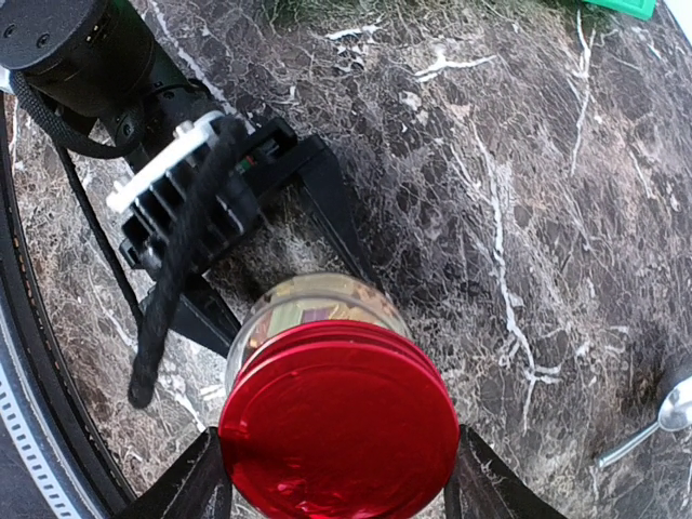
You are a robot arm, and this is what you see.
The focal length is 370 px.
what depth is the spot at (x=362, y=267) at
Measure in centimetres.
Approx. 18.0 cm

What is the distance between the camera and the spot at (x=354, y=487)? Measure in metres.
Approx. 0.085 m

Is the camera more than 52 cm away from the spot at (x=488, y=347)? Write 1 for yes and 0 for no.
0

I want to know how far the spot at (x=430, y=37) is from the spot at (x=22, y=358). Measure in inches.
Approx. 17.0 in

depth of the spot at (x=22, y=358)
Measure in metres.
Approx. 0.239 m

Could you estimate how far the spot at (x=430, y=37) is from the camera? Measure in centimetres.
Approx. 23.7 cm

